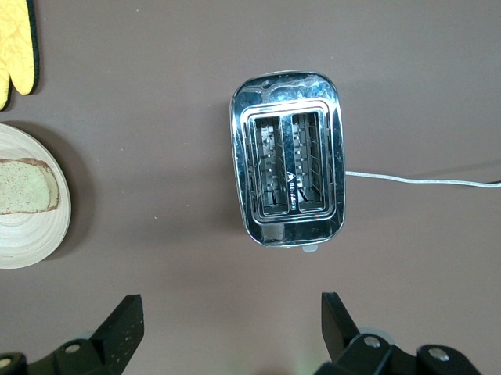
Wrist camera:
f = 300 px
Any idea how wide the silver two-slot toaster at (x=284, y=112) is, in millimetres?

154 millimetres

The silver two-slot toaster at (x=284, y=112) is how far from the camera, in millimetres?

409 millimetres

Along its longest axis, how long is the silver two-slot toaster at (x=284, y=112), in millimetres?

246 millimetres

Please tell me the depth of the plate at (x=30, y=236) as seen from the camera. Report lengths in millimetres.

632 millimetres

